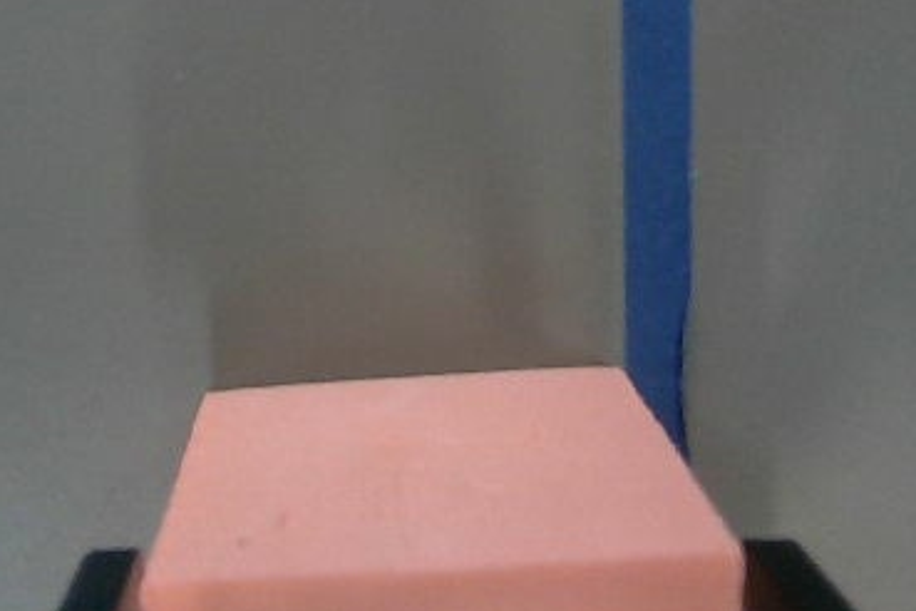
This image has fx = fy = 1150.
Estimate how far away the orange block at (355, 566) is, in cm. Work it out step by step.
Actual size ≈ 6.2 cm
Edges: (147, 566), (740, 566)
Size in pixels = 740 − 147 = 593 px
Depth = focal length × actual size ÷ size in pixels = 1150 × 6.2 ÷ 593 = 12.0 cm
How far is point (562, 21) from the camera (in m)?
0.165
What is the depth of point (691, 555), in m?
0.118
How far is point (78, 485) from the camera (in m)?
0.176
